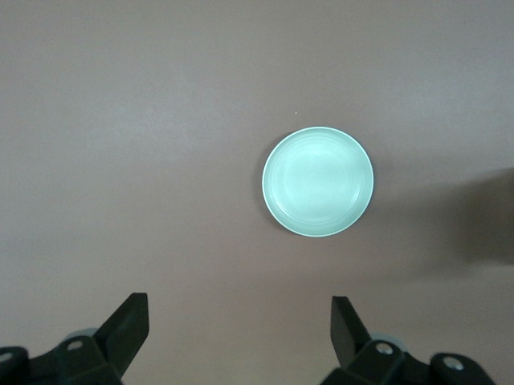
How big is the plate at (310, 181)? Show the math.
Physical size ≈ 18.7 cm
Edge pixels: (262, 181), (373, 181)
Size in pixels = 373 − 262 = 111 px
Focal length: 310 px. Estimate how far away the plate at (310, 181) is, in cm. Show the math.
Depth = focal length × physical size / size in pixels = 310 × 18.7 / 111 = 52.2 cm
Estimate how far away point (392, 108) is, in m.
0.521
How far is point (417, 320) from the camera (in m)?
0.575
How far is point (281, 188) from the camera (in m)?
0.548
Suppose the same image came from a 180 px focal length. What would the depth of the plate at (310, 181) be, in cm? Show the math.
Depth = focal length × physical size / size in pixels = 180 × 18.7 / 111 = 30.3 cm
